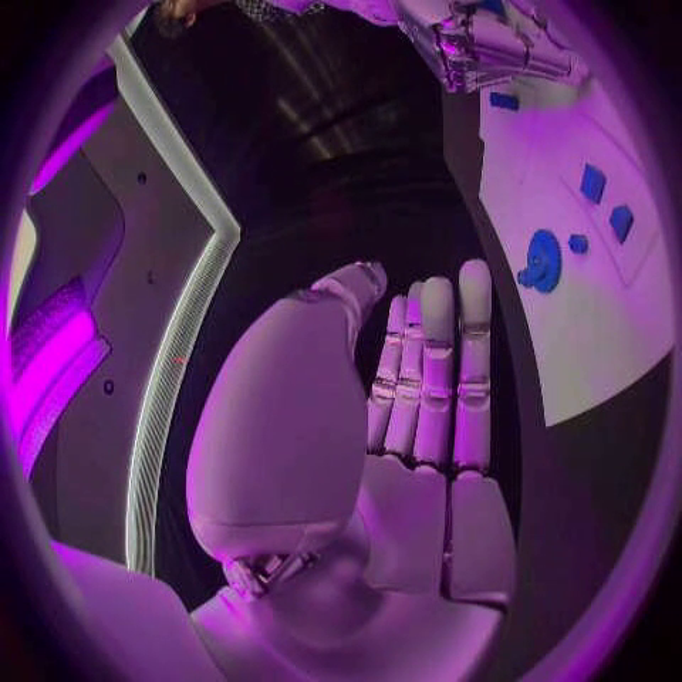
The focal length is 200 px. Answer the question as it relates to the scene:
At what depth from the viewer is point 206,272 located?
142.9cm

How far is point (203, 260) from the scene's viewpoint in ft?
4.553

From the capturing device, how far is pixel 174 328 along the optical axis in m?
1.280

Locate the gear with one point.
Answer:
[539,263]
